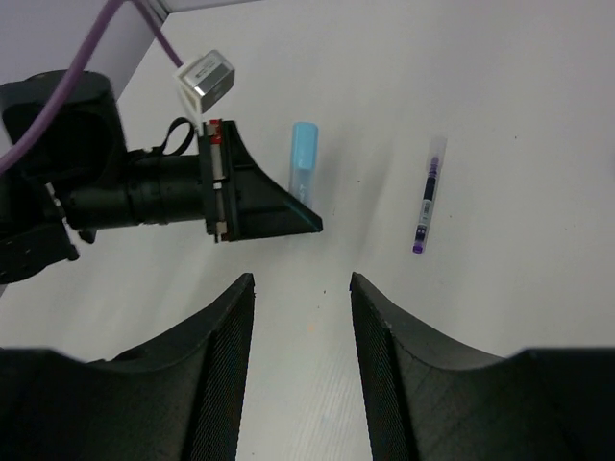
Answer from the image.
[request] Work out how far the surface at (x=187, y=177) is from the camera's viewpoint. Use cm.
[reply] 29.6 cm, roughly.
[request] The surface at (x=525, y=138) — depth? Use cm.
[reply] About 39.1 cm from the camera.
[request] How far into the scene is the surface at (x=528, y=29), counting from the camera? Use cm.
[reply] Its depth is about 44.8 cm.
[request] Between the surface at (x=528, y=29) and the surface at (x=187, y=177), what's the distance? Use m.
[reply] It's about 0.442 m.
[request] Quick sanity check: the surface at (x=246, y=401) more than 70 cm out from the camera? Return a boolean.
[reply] False
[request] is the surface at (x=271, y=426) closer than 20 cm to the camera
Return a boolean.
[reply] False
